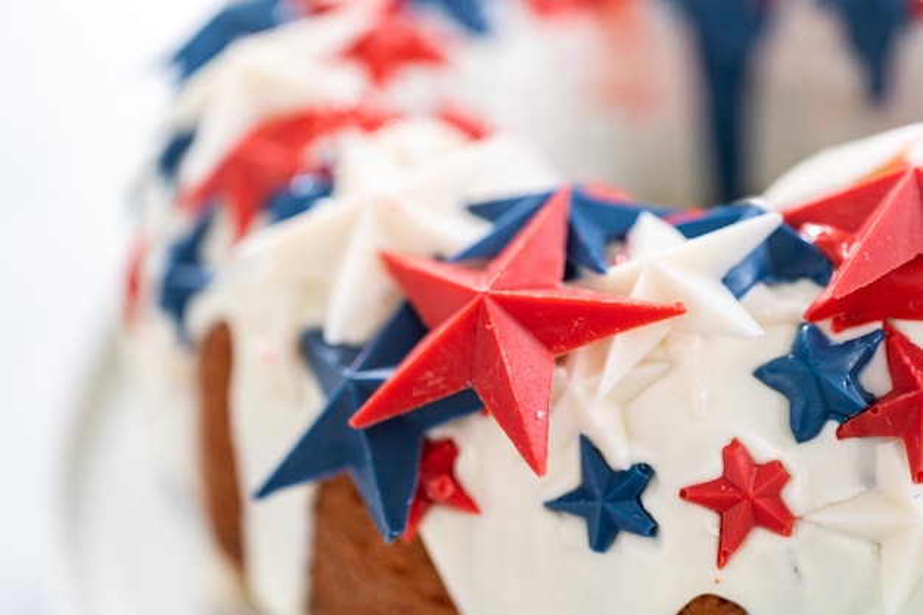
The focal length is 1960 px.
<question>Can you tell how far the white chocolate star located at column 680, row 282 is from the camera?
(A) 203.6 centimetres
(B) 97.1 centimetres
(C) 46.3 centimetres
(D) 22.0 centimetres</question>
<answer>D</answer>
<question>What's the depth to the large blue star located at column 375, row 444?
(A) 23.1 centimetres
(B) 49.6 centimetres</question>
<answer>A</answer>
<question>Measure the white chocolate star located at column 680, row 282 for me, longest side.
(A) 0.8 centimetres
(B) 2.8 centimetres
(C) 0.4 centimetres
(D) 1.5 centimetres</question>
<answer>B</answer>
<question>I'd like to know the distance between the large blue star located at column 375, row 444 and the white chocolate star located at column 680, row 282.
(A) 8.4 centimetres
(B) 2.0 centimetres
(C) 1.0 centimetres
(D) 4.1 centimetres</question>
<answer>D</answer>
